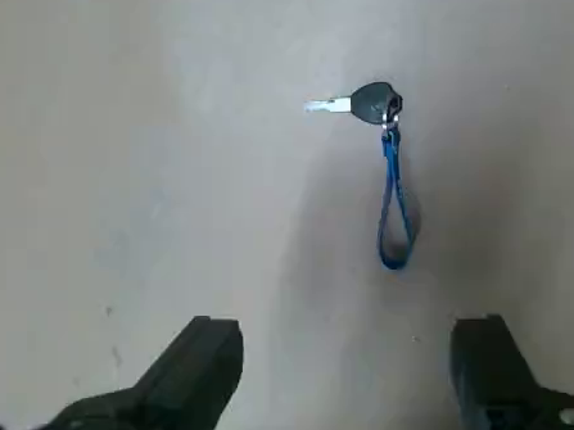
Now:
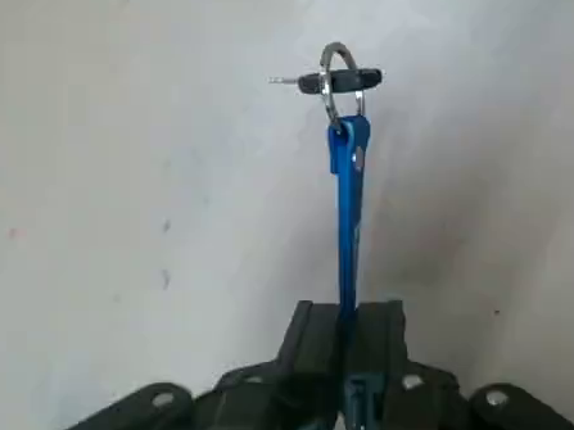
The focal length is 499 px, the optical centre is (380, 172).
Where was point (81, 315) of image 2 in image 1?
[52, 399]
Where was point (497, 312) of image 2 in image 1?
[416, 335]
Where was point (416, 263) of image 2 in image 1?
[335, 304]
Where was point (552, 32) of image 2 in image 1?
[411, 82]
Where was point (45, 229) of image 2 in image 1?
[6, 330]
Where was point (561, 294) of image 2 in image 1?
[470, 309]
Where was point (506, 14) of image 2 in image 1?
[367, 74]
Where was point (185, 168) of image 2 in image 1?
[116, 256]
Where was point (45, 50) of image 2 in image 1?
out of view
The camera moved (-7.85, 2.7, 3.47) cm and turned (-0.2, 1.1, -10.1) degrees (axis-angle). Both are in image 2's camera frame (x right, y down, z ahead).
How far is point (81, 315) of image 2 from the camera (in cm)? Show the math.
In image 1: (52, 399)
Lens distortion: small
Corrected for the turn = (52, 399) rotated by (0.2, -1.1, 10.1) degrees = (3, 337)
Shift in x = 3 - 81 = -78 px
Pixels from centre = 3 - 380 = -377 px
Depth = (focal length · move right - pixels from centre · move ahead) / shift = (499 · (-7.85) - (-377) · 3.47) / (-78) = (-3917.15 - (-1308.19)) / (-78) = -2608.96 / (-78) = 33.4 cm
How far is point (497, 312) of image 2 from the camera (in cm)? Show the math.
In image 1: (416, 335)
Lens distortion: small
Corrected for the turn = (416, 335) rotated by (0.2, -1.1, 10.1) degrees = (377, 336)
Shift in x = 377 - 497 = -120 px
Pixels from centre = 377 - 380 = -3 px
Depth = (focal length · move right - pixels from centre · move ahead) / shift = (499 · (-7.85) - (-3) · 3.47) / (-120) = (-3917.15 - (-10.41)) / (-120) = -3906.74 / (-120) = 32.6 cm
